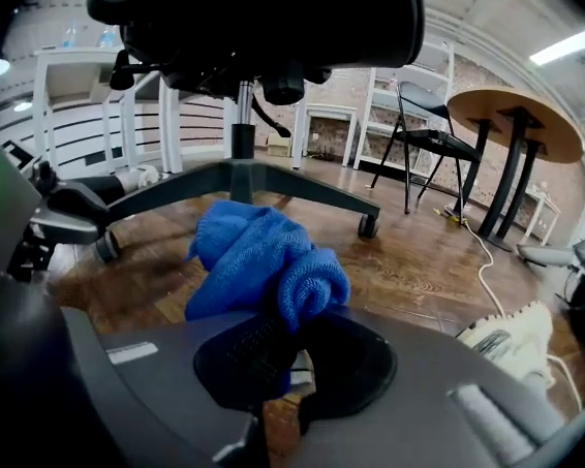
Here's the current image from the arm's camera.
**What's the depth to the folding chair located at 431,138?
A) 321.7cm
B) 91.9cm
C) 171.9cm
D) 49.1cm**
D

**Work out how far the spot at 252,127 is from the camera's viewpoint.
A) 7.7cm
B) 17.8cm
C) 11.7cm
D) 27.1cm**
D

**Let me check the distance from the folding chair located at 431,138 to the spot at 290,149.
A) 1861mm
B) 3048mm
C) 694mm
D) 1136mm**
A

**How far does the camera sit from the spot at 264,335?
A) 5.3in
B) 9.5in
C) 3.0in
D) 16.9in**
C

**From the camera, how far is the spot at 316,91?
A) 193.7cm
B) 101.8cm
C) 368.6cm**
A

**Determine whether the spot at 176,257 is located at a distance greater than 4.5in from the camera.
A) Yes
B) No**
A

